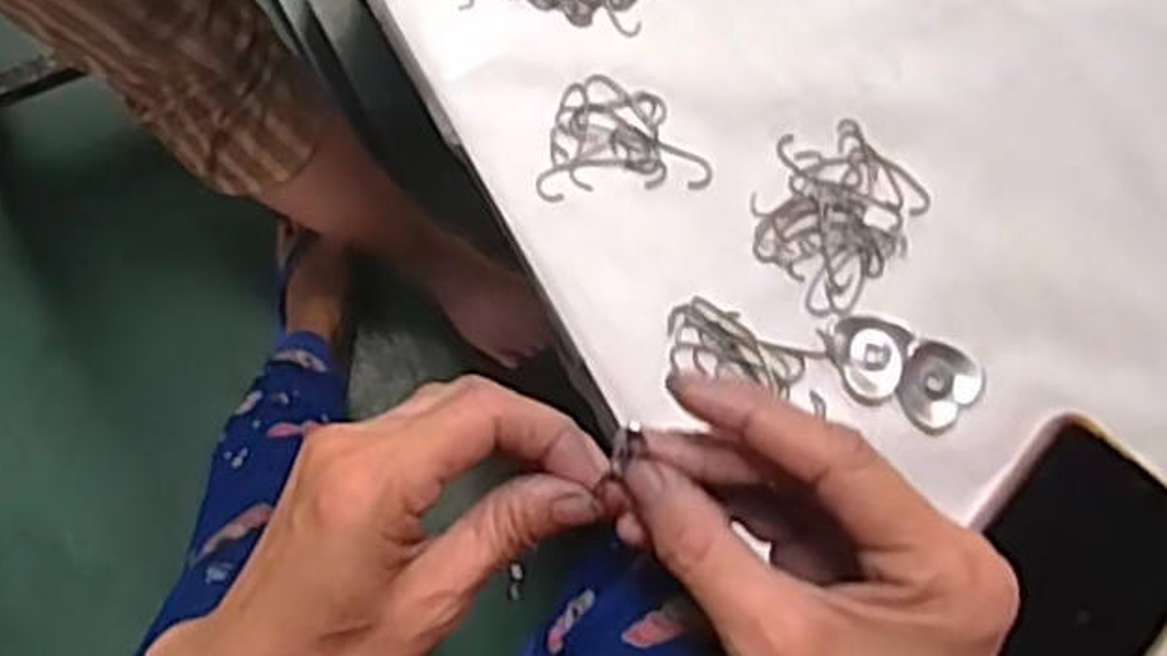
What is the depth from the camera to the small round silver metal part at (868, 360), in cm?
46.6
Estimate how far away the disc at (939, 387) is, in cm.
46.3
